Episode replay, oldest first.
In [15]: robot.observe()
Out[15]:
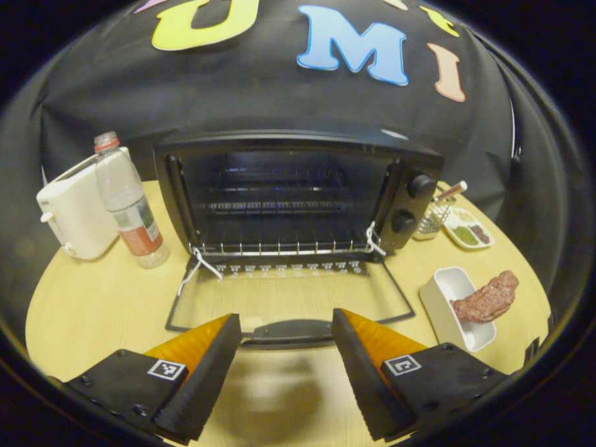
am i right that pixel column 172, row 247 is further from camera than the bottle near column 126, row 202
Yes

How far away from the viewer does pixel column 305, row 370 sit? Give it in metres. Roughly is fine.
0.17m

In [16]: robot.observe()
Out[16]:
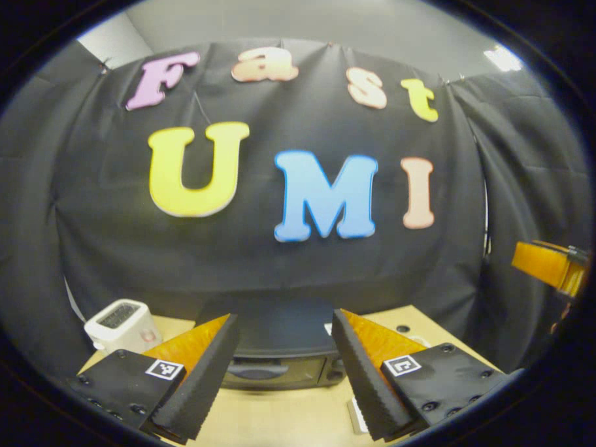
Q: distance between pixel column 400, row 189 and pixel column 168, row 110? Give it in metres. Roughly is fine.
0.93m

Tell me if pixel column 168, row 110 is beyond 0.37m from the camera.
Yes

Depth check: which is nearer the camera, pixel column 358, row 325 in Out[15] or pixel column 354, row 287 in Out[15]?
Pixel column 358, row 325 in Out[15]

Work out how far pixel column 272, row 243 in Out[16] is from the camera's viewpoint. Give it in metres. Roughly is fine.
0.68m

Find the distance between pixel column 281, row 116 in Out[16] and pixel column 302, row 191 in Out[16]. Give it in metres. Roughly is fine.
0.30m

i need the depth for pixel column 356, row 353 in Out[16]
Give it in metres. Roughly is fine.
0.09m

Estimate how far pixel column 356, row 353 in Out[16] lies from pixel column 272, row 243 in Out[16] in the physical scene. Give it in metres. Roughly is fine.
0.60m

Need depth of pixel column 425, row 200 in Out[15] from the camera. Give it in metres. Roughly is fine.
0.24m

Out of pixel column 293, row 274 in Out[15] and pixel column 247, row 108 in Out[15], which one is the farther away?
Pixel column 247, row 108 in Out[15]

